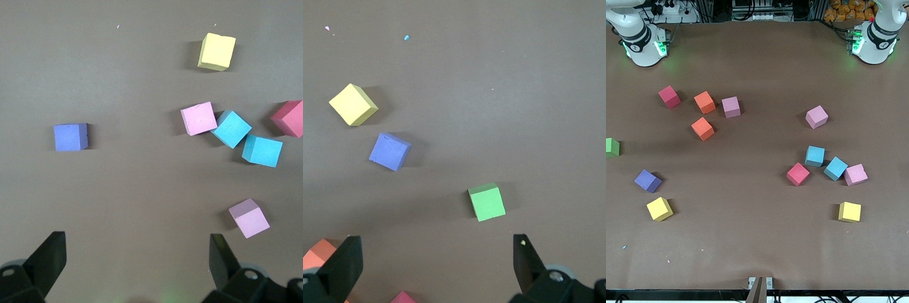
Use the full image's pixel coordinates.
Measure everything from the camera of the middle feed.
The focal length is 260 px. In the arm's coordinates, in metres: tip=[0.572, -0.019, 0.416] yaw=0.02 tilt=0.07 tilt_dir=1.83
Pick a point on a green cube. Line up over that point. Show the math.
Green cube: at (486, 202)
Going straight down, the gripper lands at: (452, 162)
Gap right in the picture ≈ 0.070 m
Gap up in the picture ≈ -0.076 m
Picture right, in the arm's axes = (cos(yaw), sin(yaw)) = (cos(0.02), sin(0.02)) = (1.000, 0.020)
Picture up, in the arm's axes = (-sin(yaw), cos(yaw)) = (-0.020, 1.000)
Move = gap right × picture right + gap up × picture up = 0.070 × (1.000, 0.020) + (-0.076) × (-0.020, 1.000) = (0.072, -0.075) m
Target = tip + move = (0.572, -0.019) + (0.072, -0.075) = (0.644, -0.094) m
Distance to move = √(0.072² + (-0.075)²) = 0.104 m
Lined up before moving (within 0.02 m)? 0.104 ≥ 0.02, so no
